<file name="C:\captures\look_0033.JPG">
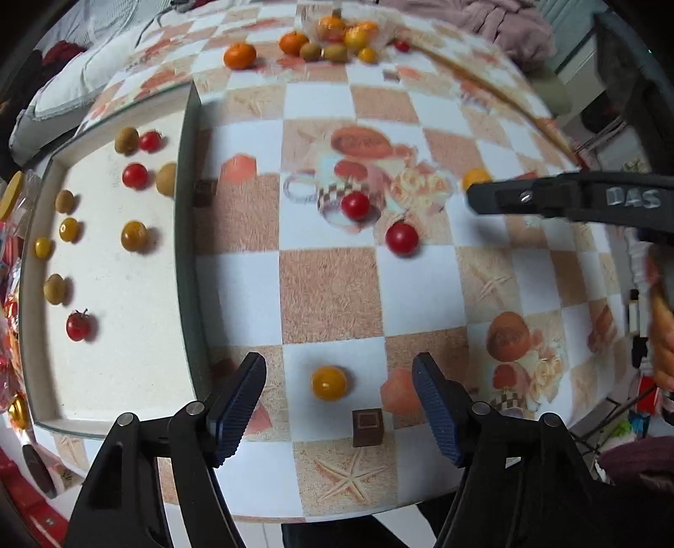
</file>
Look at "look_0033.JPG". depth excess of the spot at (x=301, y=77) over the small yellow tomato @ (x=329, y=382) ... 7 cm
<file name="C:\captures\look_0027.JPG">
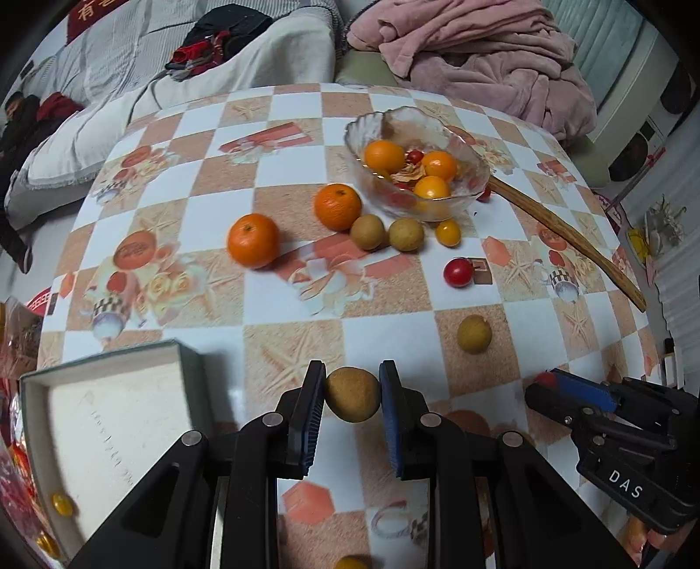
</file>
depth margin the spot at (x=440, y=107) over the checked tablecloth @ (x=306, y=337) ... 14 cm
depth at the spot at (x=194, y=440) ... 6 cm
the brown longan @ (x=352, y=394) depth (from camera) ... 11 cm
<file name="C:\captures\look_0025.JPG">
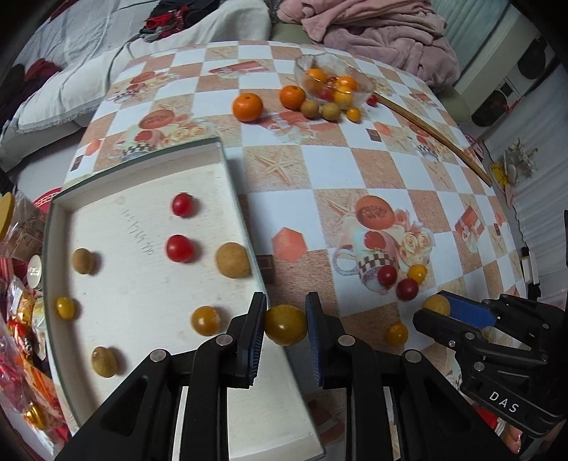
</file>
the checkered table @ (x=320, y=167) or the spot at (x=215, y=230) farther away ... The checkered table @ (x=320, y=167)
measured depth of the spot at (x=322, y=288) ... 19 cm
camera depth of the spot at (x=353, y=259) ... 20 cm
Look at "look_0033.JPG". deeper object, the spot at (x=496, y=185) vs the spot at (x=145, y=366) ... The spot at (x=145, y=366)
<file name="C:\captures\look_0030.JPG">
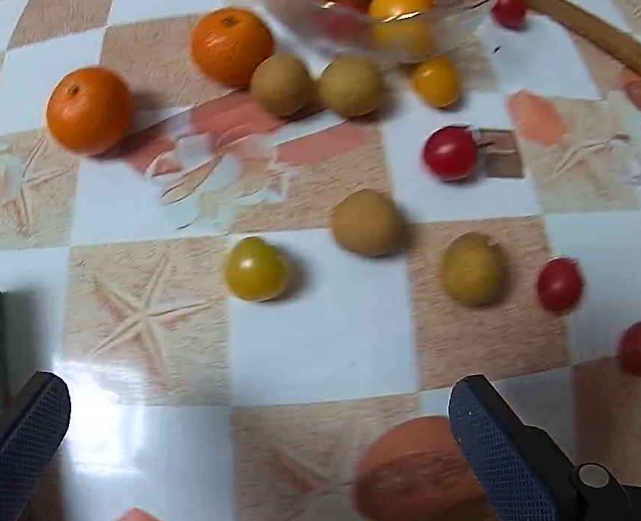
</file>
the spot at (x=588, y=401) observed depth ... 16 cm
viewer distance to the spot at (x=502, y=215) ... 18 cm
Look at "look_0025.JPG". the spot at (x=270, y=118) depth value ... 25 cm
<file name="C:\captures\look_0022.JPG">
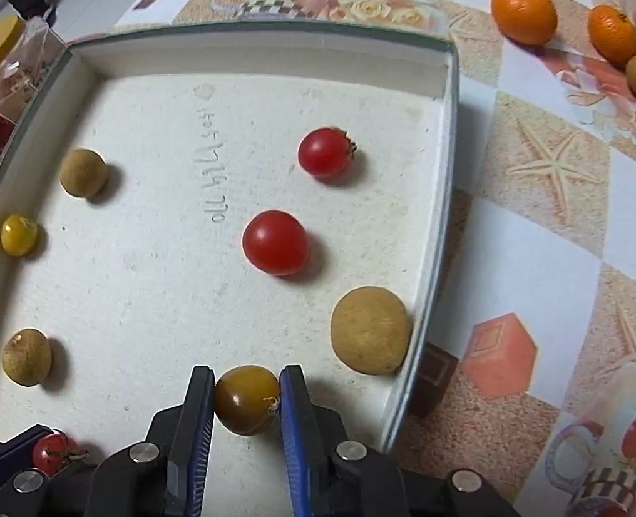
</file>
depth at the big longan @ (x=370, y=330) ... 11 cm
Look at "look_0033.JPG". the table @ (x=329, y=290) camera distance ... 17 cm
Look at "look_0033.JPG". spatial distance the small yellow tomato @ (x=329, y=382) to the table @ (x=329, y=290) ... 6 cm
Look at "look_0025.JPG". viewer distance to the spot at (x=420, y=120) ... 31 cm
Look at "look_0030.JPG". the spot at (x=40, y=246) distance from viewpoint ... 17 cm
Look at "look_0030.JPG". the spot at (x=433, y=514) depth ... 14 cm
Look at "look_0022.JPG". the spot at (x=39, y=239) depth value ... 17 cm
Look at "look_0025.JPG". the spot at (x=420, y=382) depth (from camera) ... 5 cm
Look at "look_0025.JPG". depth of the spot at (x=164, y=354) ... 7 cm
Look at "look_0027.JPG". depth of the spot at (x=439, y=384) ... 17 cm
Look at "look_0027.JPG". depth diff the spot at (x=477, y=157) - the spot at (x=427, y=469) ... 14 cm
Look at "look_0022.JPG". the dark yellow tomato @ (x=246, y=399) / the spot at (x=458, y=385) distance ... 8 cm
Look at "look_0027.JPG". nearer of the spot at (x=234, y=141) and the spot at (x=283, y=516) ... The spot at (x=283, y=516)
